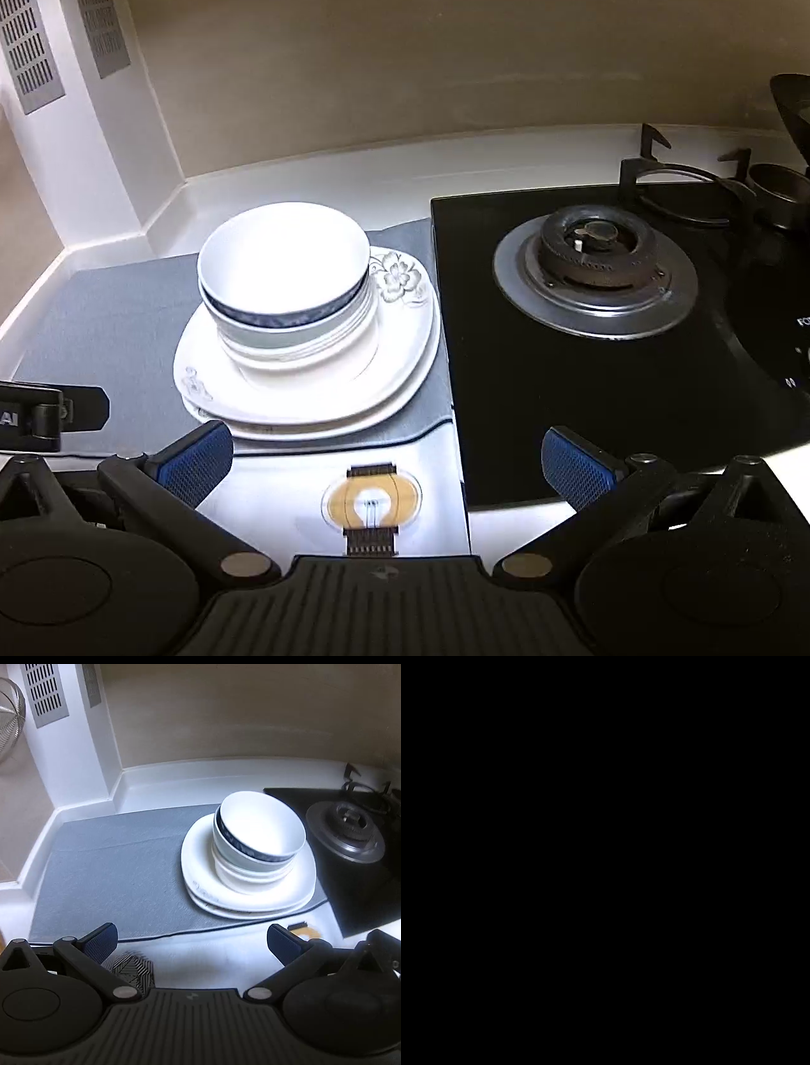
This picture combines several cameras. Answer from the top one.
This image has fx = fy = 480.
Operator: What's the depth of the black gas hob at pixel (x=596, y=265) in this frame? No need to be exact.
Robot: The camera is 39cm from the black gas hob at pixel (x=596, y=265).
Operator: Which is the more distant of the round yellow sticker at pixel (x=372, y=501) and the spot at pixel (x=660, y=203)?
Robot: the spot at pixel (x=660, y=203)
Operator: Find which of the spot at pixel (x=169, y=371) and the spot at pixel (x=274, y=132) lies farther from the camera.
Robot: My answer is the spot at pixel (x=274, y=132).
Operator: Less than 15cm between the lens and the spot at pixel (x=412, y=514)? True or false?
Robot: false
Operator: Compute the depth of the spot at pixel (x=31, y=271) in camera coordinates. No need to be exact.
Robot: It's about 48cm away.
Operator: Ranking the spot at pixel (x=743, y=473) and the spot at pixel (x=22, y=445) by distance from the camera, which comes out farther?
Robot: I'd go with the spot at pixel (x=22, y=445).
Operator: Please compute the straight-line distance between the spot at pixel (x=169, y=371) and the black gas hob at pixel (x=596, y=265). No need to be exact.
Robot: The distance is about 41cm.
